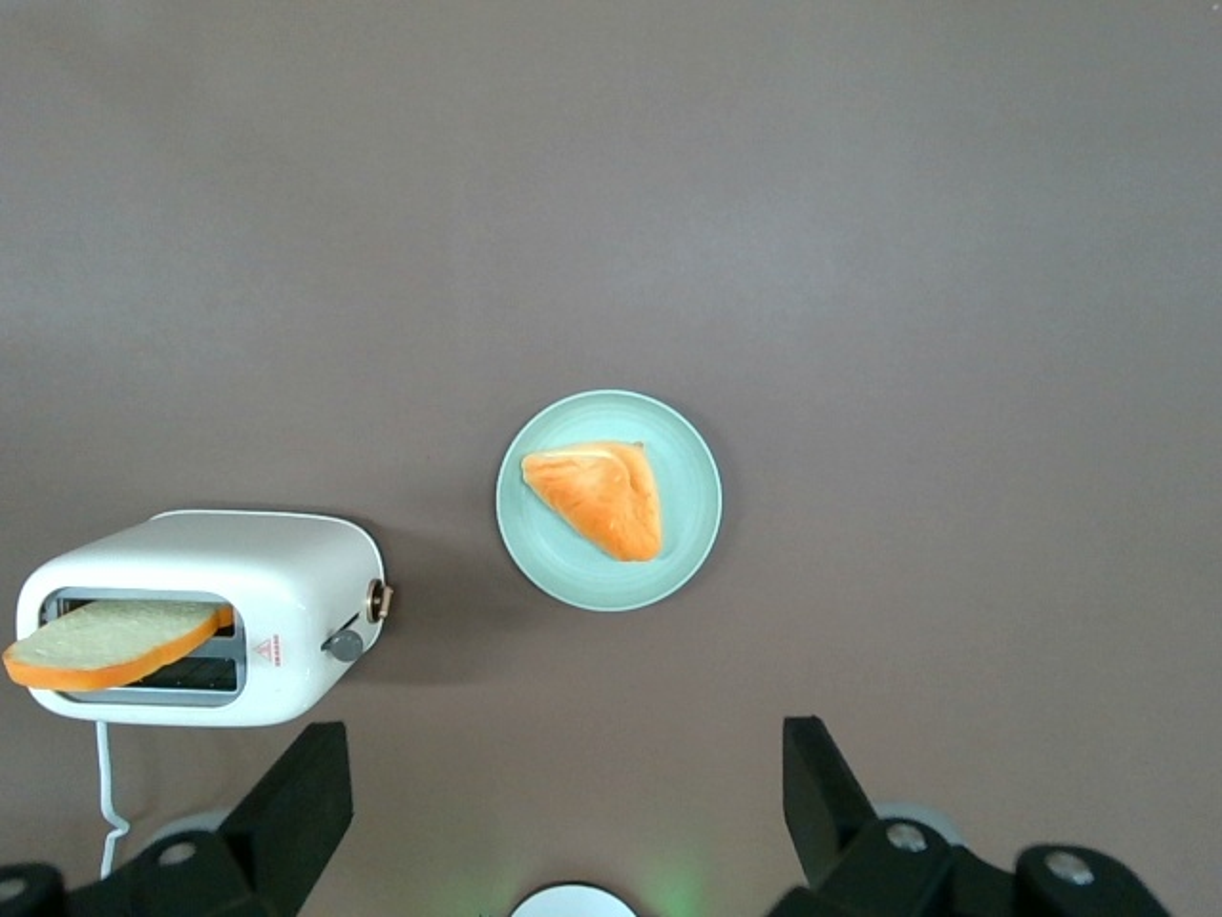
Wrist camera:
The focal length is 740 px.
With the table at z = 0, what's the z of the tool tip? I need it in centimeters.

52 cm.

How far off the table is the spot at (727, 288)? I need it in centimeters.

0 cm.

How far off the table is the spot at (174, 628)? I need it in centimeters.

17 cm.

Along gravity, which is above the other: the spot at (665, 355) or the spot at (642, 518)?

The spot at (642, 518).

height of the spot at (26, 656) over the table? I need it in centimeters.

22 cm.

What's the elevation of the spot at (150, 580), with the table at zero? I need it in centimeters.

16 cm.

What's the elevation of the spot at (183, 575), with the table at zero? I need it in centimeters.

16 cm.

